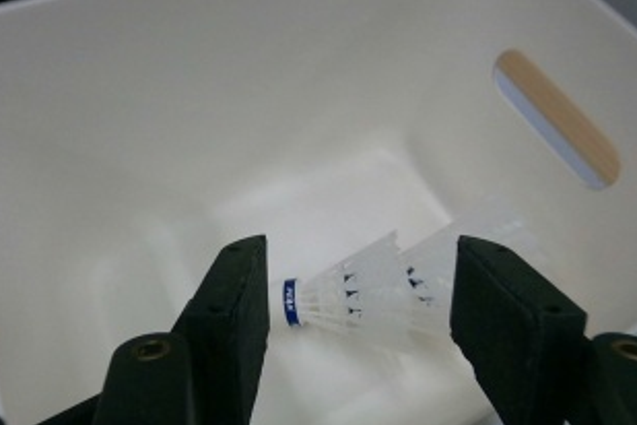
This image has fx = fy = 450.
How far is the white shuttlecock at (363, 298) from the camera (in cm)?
24.3
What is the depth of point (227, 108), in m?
0.232
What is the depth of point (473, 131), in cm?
26.1
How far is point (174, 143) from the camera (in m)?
0.233
